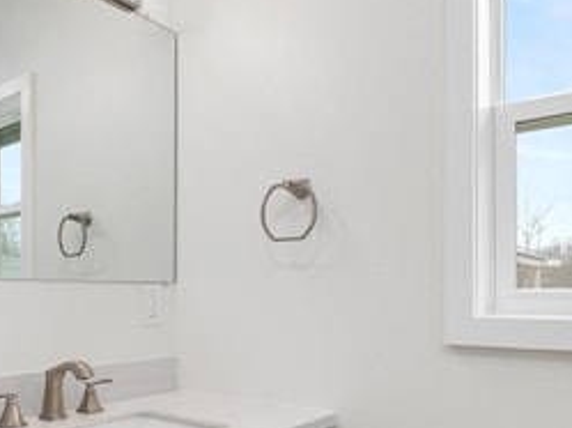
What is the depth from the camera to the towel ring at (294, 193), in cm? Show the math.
Edges: (290, 178), (289, 242)
Real span across the line of sight ≈ 16.0 cm
Apparent span = sqrt((290 - 289)^2 + (242 - 178)^2) = 64 px
Focal length ≈ 580 px
Distance from the camera = focal length * real span / apparent span = 580 * 16.0 / 64 = 145.0 cm
